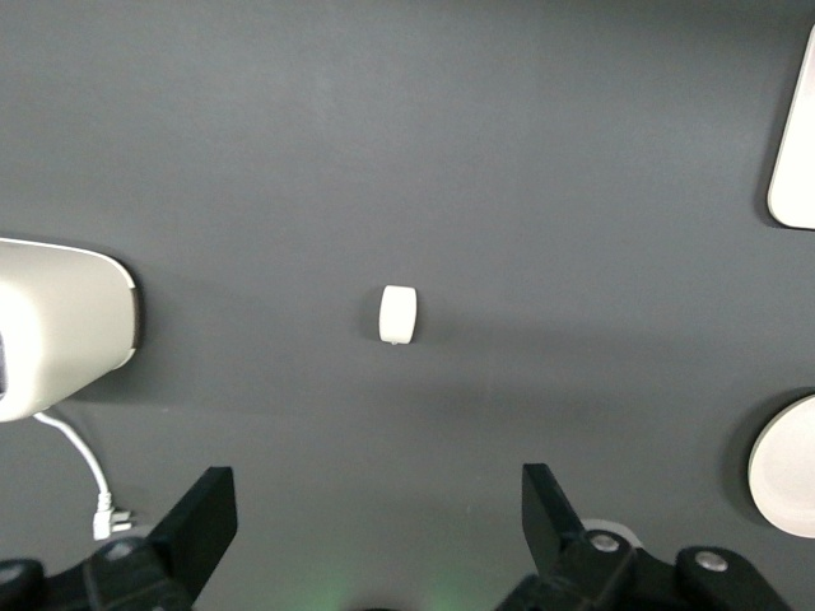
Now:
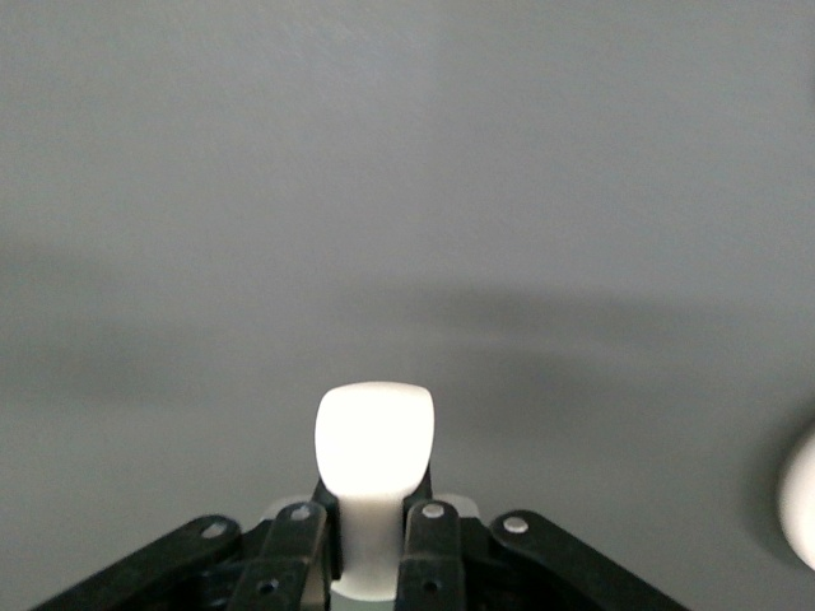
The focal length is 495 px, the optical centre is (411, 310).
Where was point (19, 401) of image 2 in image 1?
[222, 405]
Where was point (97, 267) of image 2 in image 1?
[288, 314]
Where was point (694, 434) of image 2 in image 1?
[684, 426]
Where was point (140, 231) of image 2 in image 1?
[320, 290]
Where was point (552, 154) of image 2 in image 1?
[588, 243]
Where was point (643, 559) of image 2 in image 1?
[651, 518]
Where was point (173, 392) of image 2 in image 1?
[329, 398]
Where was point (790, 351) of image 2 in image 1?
[745, 368]
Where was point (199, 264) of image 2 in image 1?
[356, 311]
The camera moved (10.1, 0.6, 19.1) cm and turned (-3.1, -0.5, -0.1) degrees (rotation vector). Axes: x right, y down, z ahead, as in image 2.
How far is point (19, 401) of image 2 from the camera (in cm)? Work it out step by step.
Match in image 1: (222, 405)
Lens distortion: small
Corrected for the turn = (222, 405) rotated by (3.1, 0.5, 0.1) degrees = (228, 377)
Parallax in x = 228 - 19 = 209 px
Pixels from centre = 228 - 411 = -183 px
Depth = (focal length * move right - pixels from centre * move ahead) / parallax = (495 * 10.1 - (-183) * 19.1) / 209 = (4999.5 - (-3495.3)) / 209 = 8494.8 / 209 = 40.6 cm
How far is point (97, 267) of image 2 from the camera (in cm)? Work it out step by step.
Match in image 1: (288, 314)
Lens distortion: small
Corrected for the turn = (288, 314) rotated by (3.1, 0.5, 0.1) degrees = (292, 287)
Parallax in x = 292 - 97 = 195 px
Pixels from centre = 292 - 411 = -119 px
Depth = (focal length * move right - pixels from centre * move ahead) / parallax = (495 * 10.1 - (-119) * 19.1) / 195 = (4999.5 - (-2272.9)) / 195 = 7272.4 / 195 = 37.3 cm
